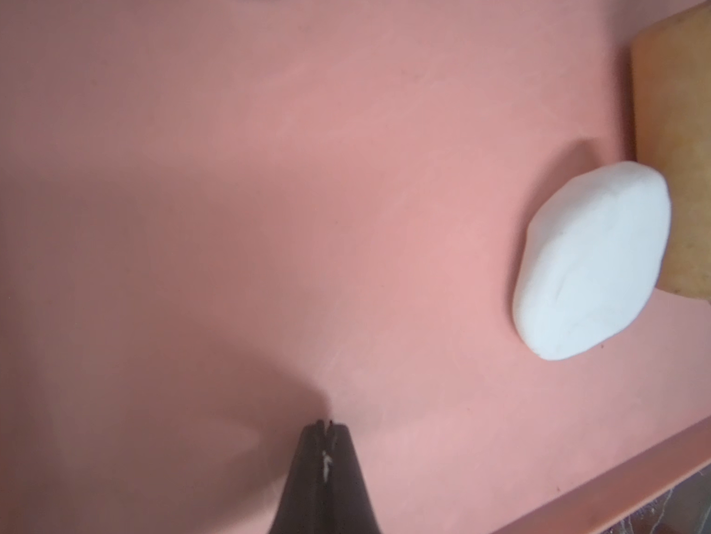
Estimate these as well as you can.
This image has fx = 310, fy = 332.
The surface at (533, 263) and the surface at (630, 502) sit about 0.13 metres from each other.
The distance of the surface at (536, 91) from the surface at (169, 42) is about 0.11 metres.
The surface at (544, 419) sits 0.14 metres from the camera.
